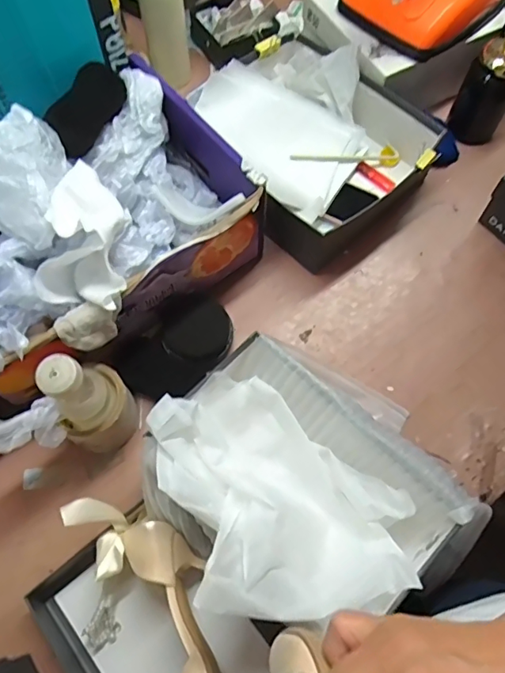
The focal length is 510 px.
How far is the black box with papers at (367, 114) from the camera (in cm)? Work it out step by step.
Opposite edges: (379, 84), (275, 243)
True size ~ 28.0 cm
Size in pixels = sqrt((379 - 275)**2 + (243 - 84)**2) = 190 px
Distance = focal length * true size / size in pixels = 510 * 28.0 / 190 = 75.2 cm
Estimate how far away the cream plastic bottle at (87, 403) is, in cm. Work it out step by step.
Opposite edges: (56, 354), (114, 451)
True size ~ 12.3 cm
Size in pixels = sqrt((114 - 56)**2 + (451 - 354)**2) = 113 px
Distance = focal length * true size / size in pixels = 510 * 12.3 / 113 = 55.5 cm
